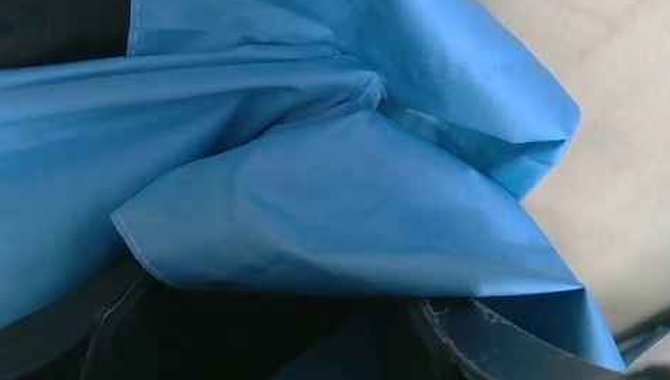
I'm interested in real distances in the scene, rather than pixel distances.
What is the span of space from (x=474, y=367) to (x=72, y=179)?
9.0cm

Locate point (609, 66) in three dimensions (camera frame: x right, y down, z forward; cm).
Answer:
(7.5, -3.4, 17.0)

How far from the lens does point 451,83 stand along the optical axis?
12.8cm

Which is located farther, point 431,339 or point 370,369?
point 370,369

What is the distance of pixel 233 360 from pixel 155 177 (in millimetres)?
43

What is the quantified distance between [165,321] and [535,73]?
9.1 cm

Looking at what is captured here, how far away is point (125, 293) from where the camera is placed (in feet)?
0.322

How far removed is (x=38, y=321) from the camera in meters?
0.087

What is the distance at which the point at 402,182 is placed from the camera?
4.95 inches

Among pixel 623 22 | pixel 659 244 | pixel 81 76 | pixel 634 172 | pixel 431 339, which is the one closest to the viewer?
pixel 431 339

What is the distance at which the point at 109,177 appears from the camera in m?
0.125

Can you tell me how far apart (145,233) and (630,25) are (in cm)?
13.3

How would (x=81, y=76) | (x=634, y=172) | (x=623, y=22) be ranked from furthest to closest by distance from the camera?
(x=634, y=172), (x=623, y=22), (x=81, y=76)

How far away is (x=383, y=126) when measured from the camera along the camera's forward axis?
0.133 metres

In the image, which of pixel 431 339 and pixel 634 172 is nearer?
pixel 431 339

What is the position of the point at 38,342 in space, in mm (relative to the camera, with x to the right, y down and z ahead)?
(-38, 19, 79)

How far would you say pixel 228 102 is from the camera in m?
0.125

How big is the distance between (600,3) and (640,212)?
0.107 metres

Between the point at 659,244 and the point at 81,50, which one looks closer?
the point at 81,50

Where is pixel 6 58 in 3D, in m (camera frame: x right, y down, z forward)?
(-0.063, -0.025, 0.114)

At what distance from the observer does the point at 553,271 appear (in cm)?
12.2

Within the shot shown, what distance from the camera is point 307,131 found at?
128mm
